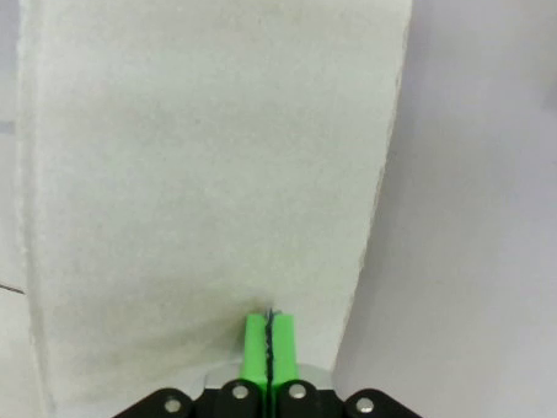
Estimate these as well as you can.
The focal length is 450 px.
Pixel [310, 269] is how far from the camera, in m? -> 0.143 meters.
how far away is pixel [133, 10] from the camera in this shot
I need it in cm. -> 10.0 centimeters.
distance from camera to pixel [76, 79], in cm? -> 10.1 centimeters.
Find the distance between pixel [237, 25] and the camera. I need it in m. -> 0.110 meters.
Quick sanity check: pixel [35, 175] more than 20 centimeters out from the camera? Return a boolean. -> False
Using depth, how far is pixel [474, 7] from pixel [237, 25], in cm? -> 12.8 centimeters.
